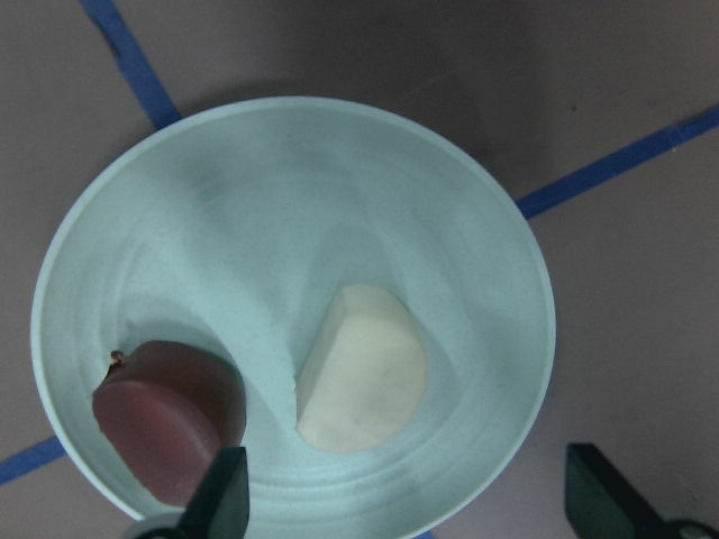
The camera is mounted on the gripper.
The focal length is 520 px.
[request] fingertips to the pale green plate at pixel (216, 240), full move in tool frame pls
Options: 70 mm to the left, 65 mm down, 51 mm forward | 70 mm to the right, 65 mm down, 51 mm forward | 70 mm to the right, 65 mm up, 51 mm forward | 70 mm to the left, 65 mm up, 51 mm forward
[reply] 70 mm to the left, 65 mm up, 51 mm forward
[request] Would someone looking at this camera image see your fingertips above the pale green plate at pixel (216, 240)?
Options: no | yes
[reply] no
